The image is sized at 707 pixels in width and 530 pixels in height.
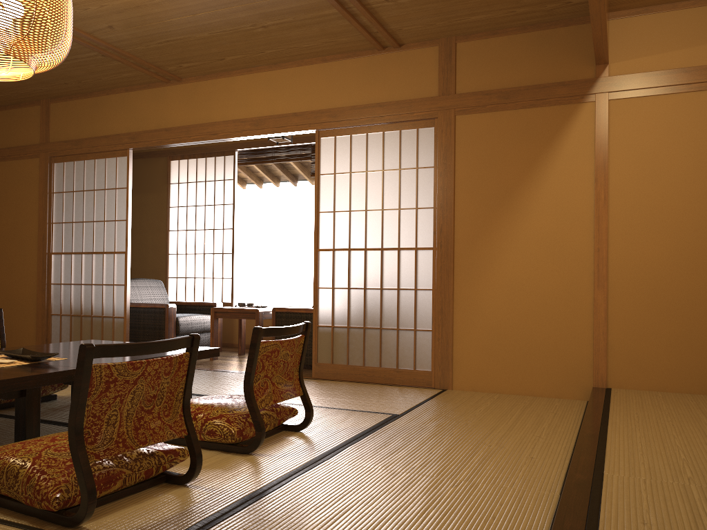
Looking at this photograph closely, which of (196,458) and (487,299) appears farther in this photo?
(487,299)

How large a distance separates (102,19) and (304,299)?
9.72 m

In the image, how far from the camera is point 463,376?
14.0ft

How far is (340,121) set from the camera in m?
4.68

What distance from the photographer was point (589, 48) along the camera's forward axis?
3.98 meters

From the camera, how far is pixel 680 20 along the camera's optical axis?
149 inches

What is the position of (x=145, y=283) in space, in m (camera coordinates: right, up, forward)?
(-2.19, -0.06, 6.45)

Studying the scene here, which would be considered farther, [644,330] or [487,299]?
[487,299]

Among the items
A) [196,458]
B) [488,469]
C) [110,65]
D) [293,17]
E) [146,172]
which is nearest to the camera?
[196,458]

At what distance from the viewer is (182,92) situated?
5302 mm

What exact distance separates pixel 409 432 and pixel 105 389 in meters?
1.62

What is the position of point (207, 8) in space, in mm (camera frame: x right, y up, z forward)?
(-942, 1733, 3949)

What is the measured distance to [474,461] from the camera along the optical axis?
255 cm

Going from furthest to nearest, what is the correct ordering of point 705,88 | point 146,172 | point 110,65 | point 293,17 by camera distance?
point 146,172 → point 110,65 → point 293,17 → point 705,88

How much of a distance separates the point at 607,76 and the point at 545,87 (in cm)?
39

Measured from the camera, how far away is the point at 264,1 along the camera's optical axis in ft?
12.6

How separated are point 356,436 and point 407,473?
0.60m

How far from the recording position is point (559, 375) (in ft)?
13.2

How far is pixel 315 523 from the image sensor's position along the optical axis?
1.86 meters

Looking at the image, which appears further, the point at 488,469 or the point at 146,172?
the point at 146,172

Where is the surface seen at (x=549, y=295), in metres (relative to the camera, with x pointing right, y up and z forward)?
(1.30, -0.12, 4.06)

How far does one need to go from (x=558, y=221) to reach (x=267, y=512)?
9.44 ft

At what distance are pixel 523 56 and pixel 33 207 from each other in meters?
4.75
